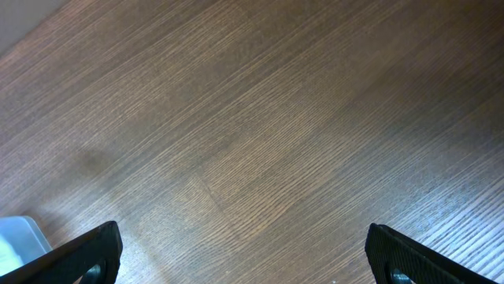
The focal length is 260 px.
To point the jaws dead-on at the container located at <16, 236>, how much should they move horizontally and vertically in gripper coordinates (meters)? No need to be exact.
Move 0.26 meters to the left and 0.14 meters down.
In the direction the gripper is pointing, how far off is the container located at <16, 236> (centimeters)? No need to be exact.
14 centimeters more.
